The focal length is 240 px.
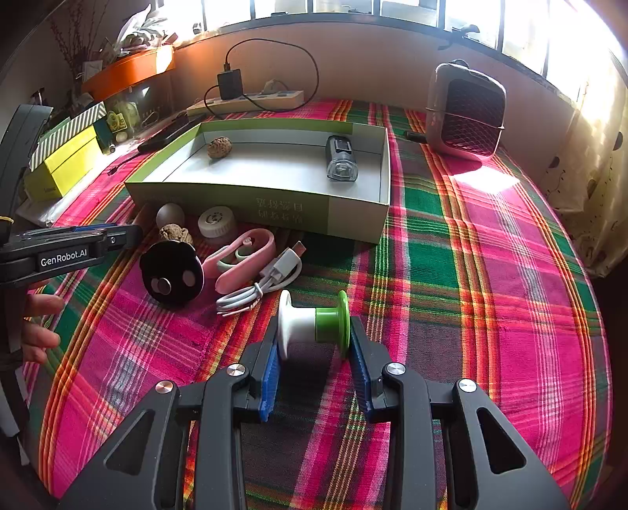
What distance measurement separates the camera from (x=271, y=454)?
0.09 meters

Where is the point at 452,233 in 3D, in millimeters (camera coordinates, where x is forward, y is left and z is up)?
(171, -114, 24)

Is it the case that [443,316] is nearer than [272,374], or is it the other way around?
[272,374]

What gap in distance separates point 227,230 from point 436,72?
11.99 inches

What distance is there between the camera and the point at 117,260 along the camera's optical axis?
0.529ft

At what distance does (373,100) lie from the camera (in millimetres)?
433

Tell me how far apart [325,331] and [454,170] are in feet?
0.87

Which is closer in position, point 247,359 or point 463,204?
point 247,359

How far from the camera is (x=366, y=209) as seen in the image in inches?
5.71

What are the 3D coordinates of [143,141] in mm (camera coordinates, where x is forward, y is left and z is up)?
(360, 348, 252)

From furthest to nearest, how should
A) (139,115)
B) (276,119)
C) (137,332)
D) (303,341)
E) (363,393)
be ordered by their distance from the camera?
(139,115)
(276,119)
(137,332)
(303,341)
(363,393)

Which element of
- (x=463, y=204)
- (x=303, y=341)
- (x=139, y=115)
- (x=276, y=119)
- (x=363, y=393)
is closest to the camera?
(x=363, y=393)

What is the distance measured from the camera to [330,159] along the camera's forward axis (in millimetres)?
211

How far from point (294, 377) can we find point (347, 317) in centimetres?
4.5

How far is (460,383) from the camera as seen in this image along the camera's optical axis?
0.06m

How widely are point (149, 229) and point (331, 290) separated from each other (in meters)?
0.17

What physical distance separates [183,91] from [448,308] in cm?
75.6

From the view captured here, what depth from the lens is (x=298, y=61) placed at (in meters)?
0.40

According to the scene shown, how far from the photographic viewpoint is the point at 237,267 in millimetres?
134

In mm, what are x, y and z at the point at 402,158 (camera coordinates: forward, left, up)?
(253, -106, 124)

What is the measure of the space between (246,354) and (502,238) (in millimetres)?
225

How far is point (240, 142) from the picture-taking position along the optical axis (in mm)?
274

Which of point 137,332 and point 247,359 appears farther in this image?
point 137,332
